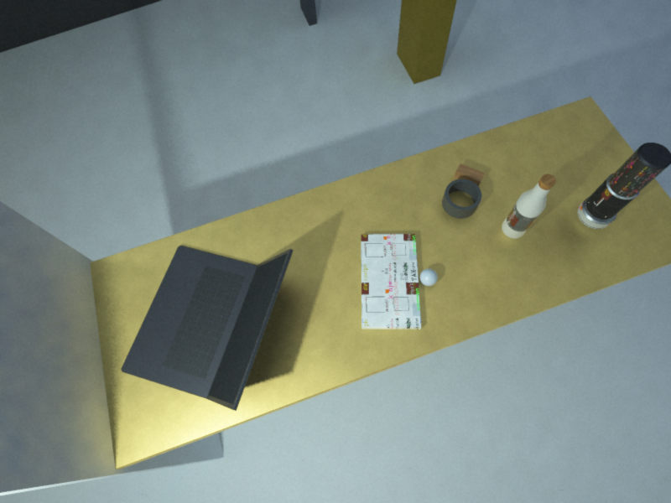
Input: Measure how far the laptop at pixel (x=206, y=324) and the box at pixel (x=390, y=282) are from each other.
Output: Roughly 46.4 centimeters
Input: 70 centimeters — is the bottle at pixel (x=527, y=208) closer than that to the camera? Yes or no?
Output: No
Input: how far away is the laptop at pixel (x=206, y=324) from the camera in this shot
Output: Roughly 105.6 centimeters
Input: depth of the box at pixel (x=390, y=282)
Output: Roughly 106.1 centimeters
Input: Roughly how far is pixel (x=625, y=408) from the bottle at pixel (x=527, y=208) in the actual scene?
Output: Roughly 120.2 centimeters
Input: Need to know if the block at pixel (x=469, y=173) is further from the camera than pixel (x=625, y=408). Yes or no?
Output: No
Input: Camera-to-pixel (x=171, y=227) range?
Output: Roughly 210.2 centimeters
